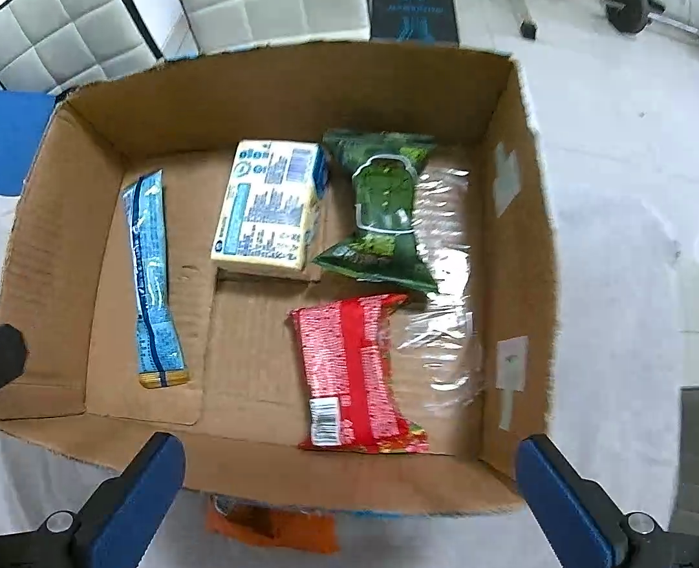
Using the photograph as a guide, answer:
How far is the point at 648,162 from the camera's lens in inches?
42.07

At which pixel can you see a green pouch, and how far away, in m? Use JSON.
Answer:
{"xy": [383, 209], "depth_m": 0.228}

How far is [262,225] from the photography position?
9.51 inches

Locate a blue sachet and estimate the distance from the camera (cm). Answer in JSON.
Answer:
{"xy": [152, 280], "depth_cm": 25.5}

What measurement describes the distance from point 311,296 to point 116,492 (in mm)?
210

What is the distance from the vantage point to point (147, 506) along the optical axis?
7.4 cm

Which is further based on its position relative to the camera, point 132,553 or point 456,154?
point 456,154

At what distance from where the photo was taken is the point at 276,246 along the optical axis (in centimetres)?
23.8

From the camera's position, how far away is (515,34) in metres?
1.255

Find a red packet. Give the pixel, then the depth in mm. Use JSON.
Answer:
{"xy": [352, 377], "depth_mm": 222}

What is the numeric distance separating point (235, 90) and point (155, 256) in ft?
0.423

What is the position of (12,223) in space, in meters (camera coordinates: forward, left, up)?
(0.199, 0.231, 0.048)

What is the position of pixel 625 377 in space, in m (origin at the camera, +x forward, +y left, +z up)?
(0.243, -0.210, -0.066)

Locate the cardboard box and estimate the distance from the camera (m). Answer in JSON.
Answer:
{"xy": [47, 245], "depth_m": 0.232}

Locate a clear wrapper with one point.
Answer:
[441,284]

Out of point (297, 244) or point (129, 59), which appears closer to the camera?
point (297, 244)

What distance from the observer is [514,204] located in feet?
0.697

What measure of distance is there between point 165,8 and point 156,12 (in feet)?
0.294

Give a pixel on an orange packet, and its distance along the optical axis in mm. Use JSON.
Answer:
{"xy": [273, 526], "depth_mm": 220}

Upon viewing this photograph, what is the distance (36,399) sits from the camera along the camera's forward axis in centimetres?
21.1

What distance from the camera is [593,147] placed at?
3.577 feet

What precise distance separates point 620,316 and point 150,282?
1.145ft

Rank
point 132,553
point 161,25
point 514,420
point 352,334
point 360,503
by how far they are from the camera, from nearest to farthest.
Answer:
point 132,553 < point 360,503 < point 514,420 < point 352,334 < point 161,25
